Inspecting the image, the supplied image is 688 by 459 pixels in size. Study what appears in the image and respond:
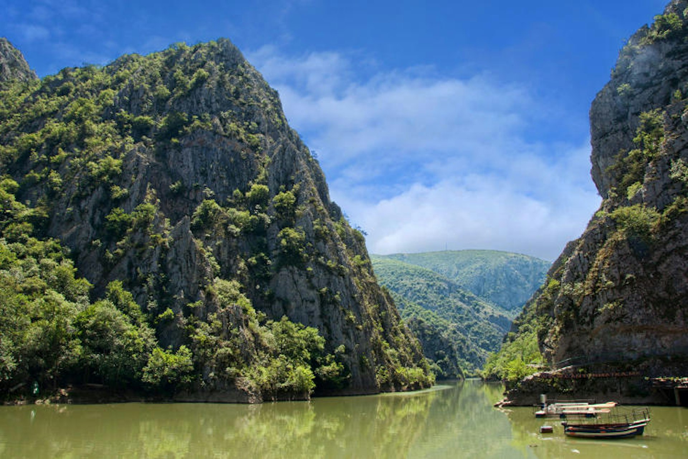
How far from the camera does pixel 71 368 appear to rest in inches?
2296

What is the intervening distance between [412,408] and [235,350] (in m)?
24.4

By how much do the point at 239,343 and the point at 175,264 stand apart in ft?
55.9

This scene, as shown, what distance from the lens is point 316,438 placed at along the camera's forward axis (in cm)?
3194

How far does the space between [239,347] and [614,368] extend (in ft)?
149

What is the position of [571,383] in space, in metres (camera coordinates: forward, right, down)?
(52.56, 25.08, 16.94)

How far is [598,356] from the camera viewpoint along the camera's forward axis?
180 ft

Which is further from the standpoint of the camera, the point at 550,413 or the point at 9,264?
the point at 9,264

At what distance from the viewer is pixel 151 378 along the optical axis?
59.0 m

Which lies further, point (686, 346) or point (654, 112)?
point (654, 112)

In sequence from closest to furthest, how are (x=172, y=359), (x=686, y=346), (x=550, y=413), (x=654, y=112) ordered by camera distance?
1. (x=550, y=413)
2. (x=686, y=346)
3. (x=172, y=359)
4. (x=654, y=112)

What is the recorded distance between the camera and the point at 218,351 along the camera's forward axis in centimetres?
6253

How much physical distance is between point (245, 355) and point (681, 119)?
6429 cm

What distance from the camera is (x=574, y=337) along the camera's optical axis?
57.9 metres

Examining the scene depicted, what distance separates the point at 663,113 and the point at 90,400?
84121 millimetres

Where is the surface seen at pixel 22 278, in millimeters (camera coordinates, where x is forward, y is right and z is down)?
(61500, -41516, 6360)

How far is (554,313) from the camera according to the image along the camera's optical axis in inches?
2527

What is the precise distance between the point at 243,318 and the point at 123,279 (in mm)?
20736

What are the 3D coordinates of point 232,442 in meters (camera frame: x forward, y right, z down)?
(29.06, -6.83, 12.97)

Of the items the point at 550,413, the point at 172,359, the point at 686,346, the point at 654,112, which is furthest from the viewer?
the point at 654,112

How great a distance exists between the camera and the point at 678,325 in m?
51.7

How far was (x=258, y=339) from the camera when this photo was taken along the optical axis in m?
68.6
